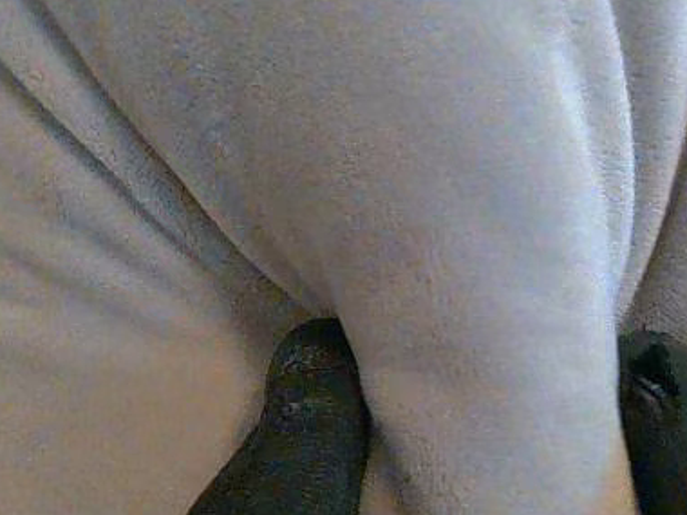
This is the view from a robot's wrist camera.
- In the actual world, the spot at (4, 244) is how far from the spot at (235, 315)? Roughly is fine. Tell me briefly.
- Best guess: 0.03 metres.
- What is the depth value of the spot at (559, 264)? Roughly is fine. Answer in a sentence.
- The spot at (559, 264) sits about 0.07 metres away.
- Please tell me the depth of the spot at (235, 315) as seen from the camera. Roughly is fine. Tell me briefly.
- About 0.11 metres.
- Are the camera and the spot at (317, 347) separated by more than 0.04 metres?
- yep
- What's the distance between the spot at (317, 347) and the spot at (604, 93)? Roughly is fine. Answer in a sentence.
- The distance is about 0.04 metres.
